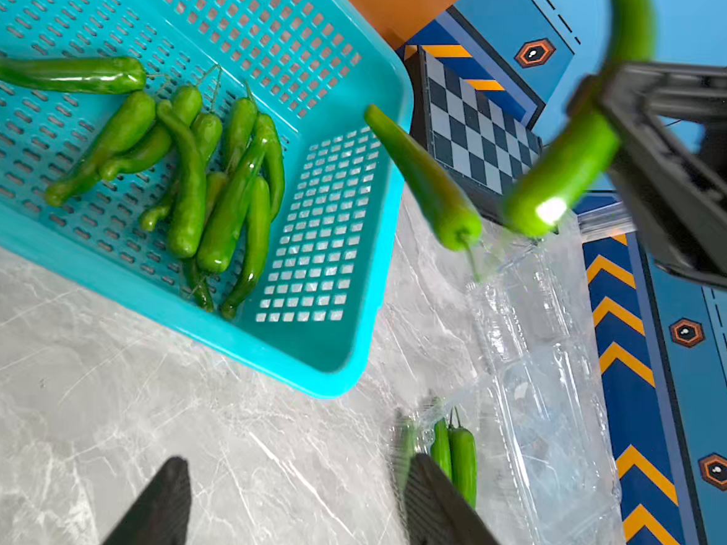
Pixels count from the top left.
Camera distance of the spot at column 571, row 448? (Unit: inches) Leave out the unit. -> 25.4
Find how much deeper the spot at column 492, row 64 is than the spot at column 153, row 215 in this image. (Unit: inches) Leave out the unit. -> 12.6
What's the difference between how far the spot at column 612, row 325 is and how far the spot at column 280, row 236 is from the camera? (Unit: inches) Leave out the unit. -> 21.7
